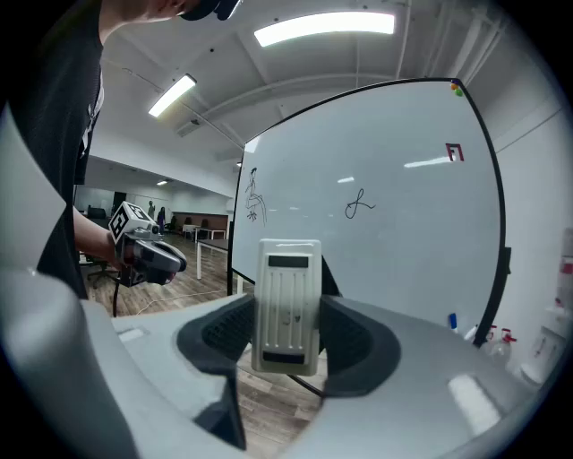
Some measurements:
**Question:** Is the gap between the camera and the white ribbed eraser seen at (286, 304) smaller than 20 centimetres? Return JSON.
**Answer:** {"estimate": true}

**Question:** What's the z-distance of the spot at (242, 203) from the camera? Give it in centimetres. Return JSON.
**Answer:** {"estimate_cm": 83.6}

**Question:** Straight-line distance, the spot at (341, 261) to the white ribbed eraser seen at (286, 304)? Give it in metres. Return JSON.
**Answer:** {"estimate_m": 0.373}

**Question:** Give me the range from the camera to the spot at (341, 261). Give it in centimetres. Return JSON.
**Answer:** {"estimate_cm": 41.8}

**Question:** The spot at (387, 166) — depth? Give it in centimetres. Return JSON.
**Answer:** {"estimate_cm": 34.0}

